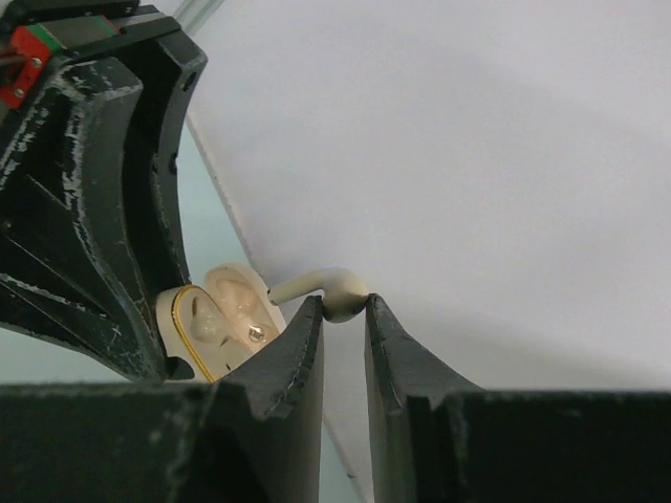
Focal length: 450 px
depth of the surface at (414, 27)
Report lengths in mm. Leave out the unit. 577
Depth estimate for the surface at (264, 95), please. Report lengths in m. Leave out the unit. 0.699
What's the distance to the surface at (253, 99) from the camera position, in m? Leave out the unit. 0.710
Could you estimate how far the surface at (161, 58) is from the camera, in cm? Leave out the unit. 13.2
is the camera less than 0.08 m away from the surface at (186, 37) no
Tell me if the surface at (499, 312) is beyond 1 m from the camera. no
